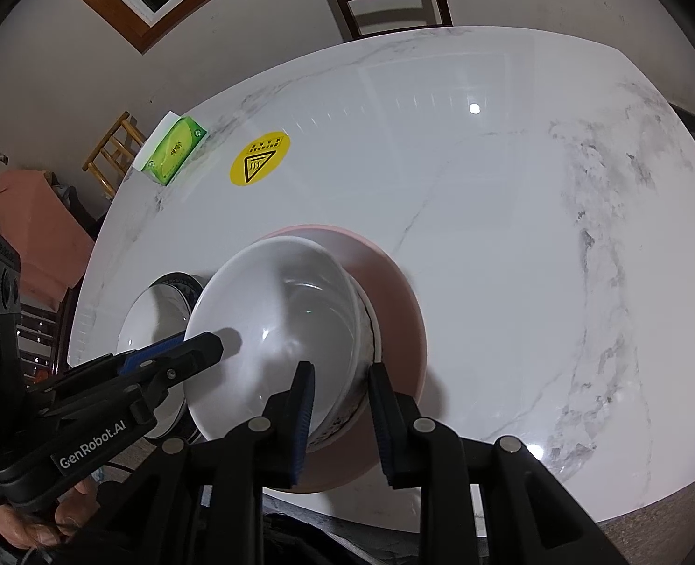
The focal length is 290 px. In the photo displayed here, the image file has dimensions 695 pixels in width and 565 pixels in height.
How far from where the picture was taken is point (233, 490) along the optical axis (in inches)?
1.88

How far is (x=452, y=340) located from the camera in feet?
0.638

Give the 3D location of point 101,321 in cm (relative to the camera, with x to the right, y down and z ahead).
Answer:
(-47.2, 7.1, 39.7)

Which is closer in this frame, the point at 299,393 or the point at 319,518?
the point at 299,393

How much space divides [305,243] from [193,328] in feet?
0.281

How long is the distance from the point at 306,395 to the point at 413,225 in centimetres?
18.2

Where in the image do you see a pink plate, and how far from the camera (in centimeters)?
(399,298), 13.2 centimeters

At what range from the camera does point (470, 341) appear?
7.45 inches

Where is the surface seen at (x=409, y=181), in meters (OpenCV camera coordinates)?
(0.058, -0.094, 0.254)

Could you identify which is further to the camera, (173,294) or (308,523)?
(173,294)

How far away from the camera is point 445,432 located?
0.228 ft

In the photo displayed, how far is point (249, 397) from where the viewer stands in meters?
0.156

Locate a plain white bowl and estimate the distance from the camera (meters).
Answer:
[286,325], 0.168 meters

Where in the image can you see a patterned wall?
[367, 343]

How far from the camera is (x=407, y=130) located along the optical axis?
0.279m

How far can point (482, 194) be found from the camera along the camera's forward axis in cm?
22.4

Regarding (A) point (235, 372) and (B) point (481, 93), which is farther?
(B) point (481, 93)

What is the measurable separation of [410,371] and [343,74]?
0.450 meters

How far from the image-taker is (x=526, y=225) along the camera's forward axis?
7.90 inches

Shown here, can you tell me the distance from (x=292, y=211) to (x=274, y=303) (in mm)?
153
